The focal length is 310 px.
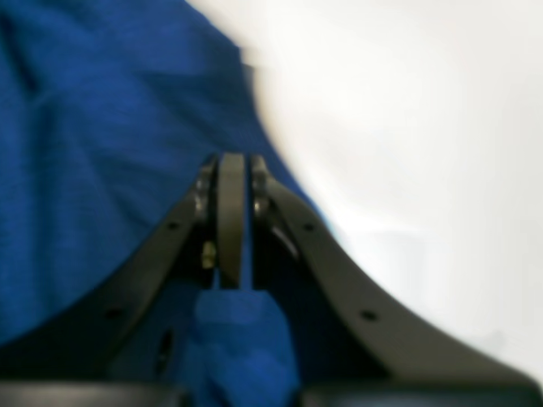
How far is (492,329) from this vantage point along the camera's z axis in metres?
0.190

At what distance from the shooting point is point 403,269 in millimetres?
191

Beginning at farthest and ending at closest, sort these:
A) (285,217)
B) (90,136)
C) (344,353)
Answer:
(90,136) → (285,217) → (344,353)

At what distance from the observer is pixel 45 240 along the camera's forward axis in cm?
18.1

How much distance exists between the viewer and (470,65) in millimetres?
180

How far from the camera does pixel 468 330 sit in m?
0.191

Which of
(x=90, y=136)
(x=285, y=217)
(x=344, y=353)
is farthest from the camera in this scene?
(x=90, y=136)

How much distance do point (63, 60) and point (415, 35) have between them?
0.687ft

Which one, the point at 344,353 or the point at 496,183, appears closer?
the point at 344,353

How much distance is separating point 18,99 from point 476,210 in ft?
0.938

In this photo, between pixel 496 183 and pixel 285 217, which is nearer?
pixel 285 217

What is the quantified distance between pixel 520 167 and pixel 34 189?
0.285m

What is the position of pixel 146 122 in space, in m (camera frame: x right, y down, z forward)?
(-0.077, -0.049, 0.183)

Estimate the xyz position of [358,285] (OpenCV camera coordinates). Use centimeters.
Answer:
(1.7, 1.7, 6.5)

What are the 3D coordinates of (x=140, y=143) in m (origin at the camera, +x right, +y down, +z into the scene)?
(-0.081, -0.037, 0.183)

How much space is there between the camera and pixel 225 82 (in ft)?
0.627

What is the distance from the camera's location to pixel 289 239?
7.9 centimetres

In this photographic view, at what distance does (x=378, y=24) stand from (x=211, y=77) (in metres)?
0.100

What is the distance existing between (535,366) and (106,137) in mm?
285

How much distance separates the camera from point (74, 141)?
0.597ft

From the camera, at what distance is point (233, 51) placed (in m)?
0.190

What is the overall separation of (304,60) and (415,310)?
0.161 metres

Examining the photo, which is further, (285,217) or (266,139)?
(266,139)
